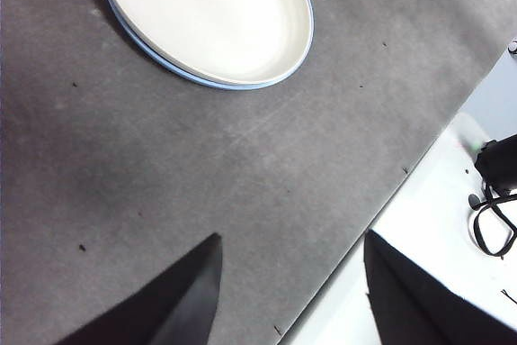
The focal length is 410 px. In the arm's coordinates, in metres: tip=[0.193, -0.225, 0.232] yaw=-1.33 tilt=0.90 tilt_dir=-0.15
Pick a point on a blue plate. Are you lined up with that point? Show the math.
Blue plate: pixel (166, 64)
Spot straight below the gripper: (169, 304)
Error right in the image ≈ -0.032 m
Error up in the image ≈ 0.182 m
Image right, in the arm's axes = (cos(yaw), sin(yaw)) = (cos(-1.33), sin(-1.33)) = (0.238, -0.971)
Image up, in the arm's axes = (-sin(yaw), cos(yaw)) = (0.971, 0.238)
Move = error right × image right + error up × image up = -0.032 × (0.238, -0.971) + 0.182 × (0.971, 0.238) = (0.169, 0.074) m
Goal = tip + move = (0.193, -0.225) + (0.169, 0.074) = (0.362, -0.151) m
Length of the move = √(0.169² + 0.074²) = 0.184 m
Lined up (within 0.02 m)? 0.184 ≥ 0.02, so no
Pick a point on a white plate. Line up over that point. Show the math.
White plate: pixel (205, 3)
Spot straight below the gripper: (169, 304)
Error right in the image ≈ -0.005 m, after correcting for the viewing angle (in raw pixels, the point is right of the landing spot)
Error up in the image ≈ 0.266 m
Image right, in the arm's axes = (cos(yaw), sin(yaw)) = (cos(-1.33), sin(-1.33)) = (0.238, -0.971)
Image up, in the arm's axes = (-sin(yaw), cos(yaw)) = (0.971, 0.238)
Move = error right × image right + error up × image up = -0.005 × (0.238, -0.971) + 0.266 × (0.971, 0.238) = (0.257, 0.068) m
Goal = tip + move = (0.193, -0.225) + (0.257, 0.068) = (0.450, -0.157) m
Length of the move = √(0.257² + 0.068²) = 0.266 m
Lined up before the move (within 0.02 m)? 0.266 ≥ 0.02, so no
